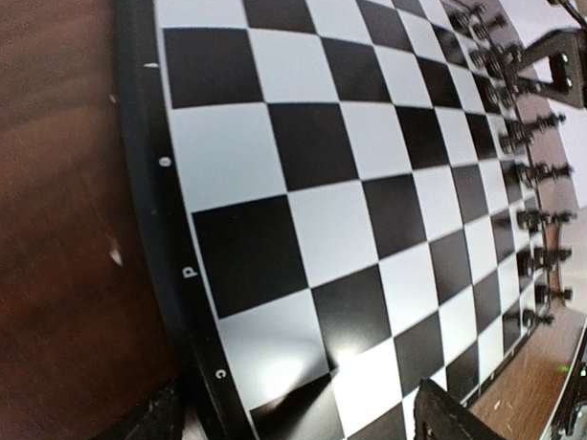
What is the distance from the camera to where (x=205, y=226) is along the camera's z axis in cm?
10.0

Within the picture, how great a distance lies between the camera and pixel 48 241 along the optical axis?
0.258ft

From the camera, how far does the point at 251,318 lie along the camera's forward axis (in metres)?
0.10

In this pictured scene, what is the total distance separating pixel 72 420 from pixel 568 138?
0.58 metres

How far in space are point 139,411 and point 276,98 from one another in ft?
0.37

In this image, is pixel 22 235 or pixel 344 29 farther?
pixel 344 29

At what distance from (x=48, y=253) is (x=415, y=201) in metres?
0.15

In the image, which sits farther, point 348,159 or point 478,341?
point 478,341

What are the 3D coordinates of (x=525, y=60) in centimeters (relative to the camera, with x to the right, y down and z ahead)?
(20.2, -14.2, 20.9)

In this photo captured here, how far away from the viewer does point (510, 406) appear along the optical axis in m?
0.20

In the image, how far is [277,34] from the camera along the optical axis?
12.2 cm

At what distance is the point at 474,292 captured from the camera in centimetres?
16.6

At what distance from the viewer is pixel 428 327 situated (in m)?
0.14

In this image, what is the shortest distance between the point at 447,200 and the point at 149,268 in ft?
0.48

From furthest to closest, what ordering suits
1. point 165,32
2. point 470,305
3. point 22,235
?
point 470,305
point 165,32
point 22,235

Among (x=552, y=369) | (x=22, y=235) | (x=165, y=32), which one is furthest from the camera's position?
(x=552, y=369)

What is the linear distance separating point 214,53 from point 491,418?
0.964 ft

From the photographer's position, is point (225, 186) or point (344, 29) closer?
point (225, 186)

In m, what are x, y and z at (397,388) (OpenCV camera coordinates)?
(0.048, 0.078, 0.130)

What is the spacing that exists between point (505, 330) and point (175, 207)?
22.3cm

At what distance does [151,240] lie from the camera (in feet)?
0.30

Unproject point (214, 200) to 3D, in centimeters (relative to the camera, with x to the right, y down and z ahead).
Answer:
(-2.6, -0.6, 10.2)

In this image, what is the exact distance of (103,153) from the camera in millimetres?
90
